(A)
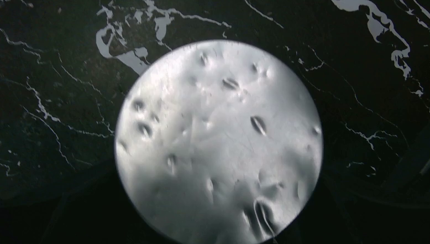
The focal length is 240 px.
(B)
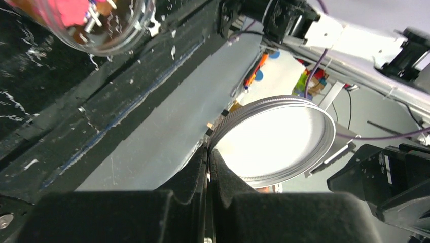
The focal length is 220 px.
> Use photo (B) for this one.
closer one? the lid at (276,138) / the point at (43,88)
lid at (276,138)
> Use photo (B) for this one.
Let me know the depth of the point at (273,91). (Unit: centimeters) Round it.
301
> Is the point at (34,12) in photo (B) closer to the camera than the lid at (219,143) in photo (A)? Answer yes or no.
No
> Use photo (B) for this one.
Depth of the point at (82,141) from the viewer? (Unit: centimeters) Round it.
29
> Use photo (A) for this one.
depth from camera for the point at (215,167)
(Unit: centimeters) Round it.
9
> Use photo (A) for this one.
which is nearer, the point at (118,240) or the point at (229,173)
point at (229,173)
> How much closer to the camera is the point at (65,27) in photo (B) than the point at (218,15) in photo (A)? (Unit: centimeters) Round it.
4
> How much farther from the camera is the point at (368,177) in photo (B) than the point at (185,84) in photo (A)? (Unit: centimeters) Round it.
14
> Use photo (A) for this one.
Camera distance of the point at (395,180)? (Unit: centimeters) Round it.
17
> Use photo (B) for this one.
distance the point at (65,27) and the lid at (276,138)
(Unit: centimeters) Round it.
15
